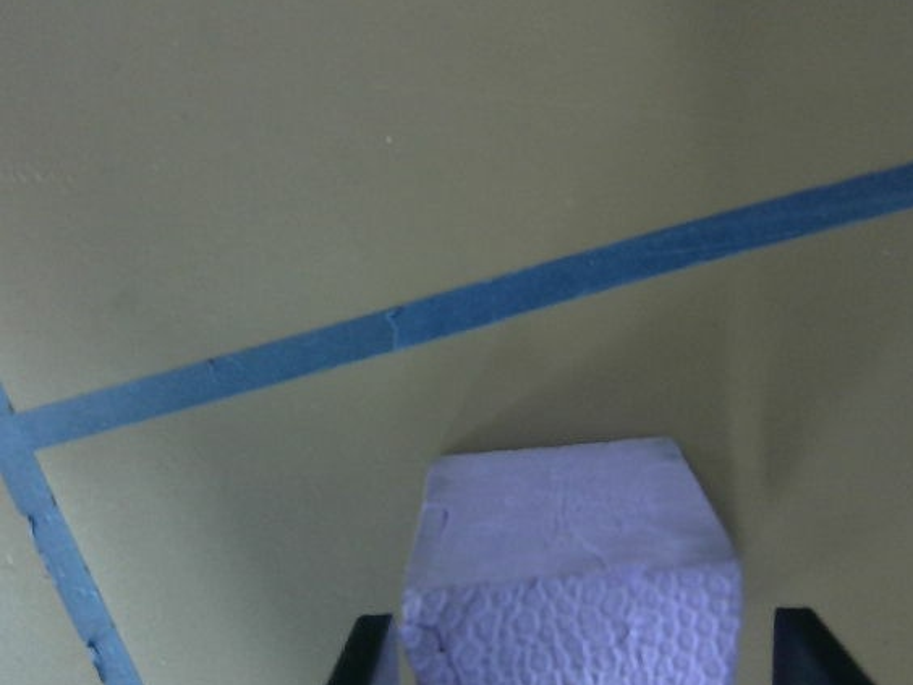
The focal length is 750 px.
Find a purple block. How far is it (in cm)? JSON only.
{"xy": [575, 663], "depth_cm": 12.6}
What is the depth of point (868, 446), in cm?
18.5
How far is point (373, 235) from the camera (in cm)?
16.9
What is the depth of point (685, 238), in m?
0.171
